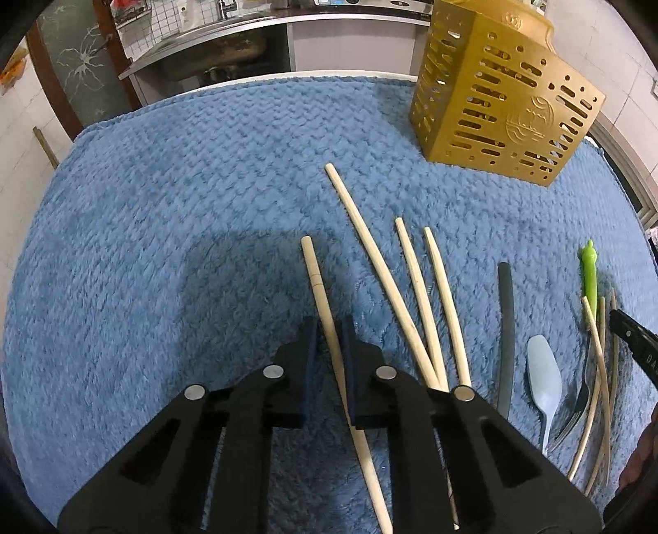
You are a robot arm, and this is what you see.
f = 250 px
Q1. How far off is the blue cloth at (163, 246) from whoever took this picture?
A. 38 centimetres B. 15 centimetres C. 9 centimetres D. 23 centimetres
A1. B.

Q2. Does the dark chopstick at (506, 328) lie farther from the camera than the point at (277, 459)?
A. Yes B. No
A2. A.

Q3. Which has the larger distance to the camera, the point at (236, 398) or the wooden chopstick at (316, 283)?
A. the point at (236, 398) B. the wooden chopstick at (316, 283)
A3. B.

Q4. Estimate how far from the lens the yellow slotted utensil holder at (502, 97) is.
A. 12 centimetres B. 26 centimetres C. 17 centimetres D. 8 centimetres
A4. A.

